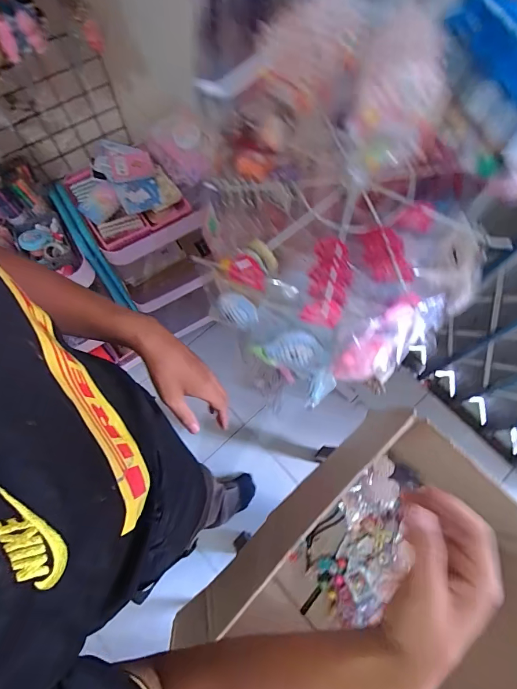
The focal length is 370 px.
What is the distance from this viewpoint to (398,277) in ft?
1.50

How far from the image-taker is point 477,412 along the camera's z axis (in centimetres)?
138.9

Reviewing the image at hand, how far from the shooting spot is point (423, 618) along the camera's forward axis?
27.6 cm

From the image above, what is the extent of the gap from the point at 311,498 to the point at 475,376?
93.0 cm

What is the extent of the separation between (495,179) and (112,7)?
81.0 centimetres

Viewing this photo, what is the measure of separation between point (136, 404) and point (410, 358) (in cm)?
128.2

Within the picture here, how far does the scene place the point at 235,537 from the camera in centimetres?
123.5

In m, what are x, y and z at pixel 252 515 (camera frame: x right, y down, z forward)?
(-0.022, 0.593, 1.277)

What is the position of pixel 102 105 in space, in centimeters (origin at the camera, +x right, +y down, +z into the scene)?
(-34.9, -53.5, 83.3)

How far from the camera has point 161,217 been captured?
87.5cm

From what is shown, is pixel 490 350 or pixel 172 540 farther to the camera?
pixel 490 350

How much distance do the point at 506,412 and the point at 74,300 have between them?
133.0 cm

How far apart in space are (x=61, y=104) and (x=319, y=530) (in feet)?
3.50

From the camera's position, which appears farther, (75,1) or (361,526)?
(361,526)

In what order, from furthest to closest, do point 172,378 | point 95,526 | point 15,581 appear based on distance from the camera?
1. point 172,378
2. point 95,526
3. point 15,581

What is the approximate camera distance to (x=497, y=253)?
2.792 feet

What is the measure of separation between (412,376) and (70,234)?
4.237ft

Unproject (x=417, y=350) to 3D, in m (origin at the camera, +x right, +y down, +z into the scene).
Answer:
(0.633, 0.026, 1.470)

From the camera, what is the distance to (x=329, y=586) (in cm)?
78.6

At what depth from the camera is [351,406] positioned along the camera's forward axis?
4.488 feet

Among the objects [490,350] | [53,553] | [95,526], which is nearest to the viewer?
[53,553]

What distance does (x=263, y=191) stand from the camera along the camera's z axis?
488 millimetres

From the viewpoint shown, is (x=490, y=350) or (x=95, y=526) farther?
(x=490, y=350)
